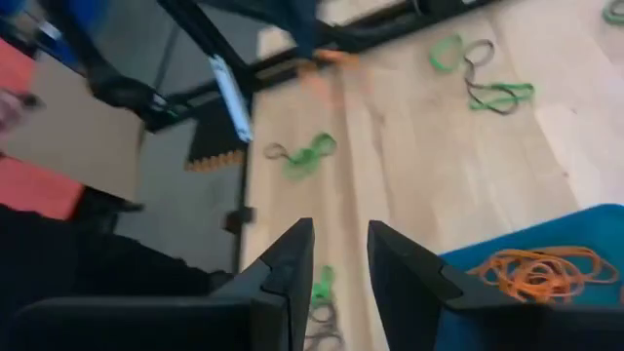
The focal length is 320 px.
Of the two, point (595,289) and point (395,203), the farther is point (395,203).
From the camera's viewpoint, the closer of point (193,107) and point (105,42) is point (193,107).
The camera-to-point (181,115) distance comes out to 702 millimetres.
